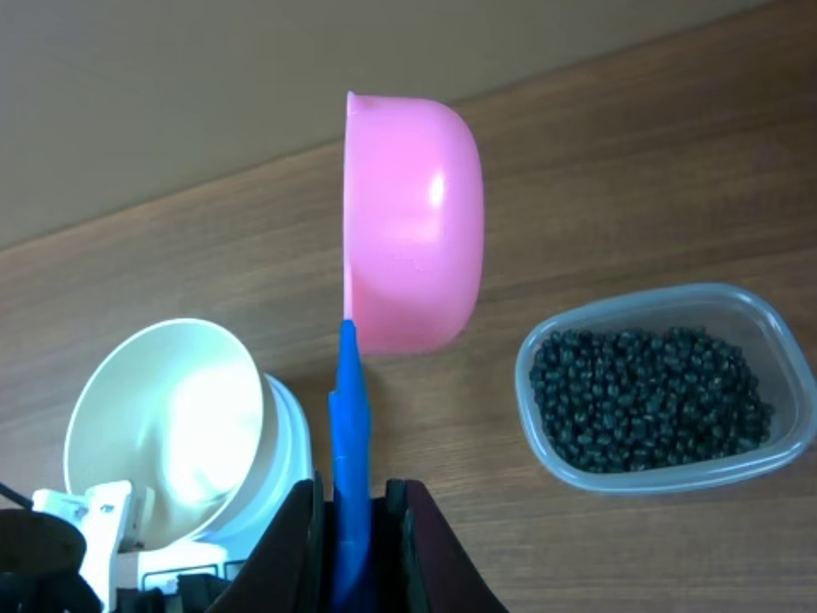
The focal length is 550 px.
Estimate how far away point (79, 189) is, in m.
0.643
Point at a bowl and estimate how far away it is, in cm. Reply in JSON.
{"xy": [720, 307], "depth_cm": 35.2}
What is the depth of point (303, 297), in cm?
53.3
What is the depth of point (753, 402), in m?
0.346
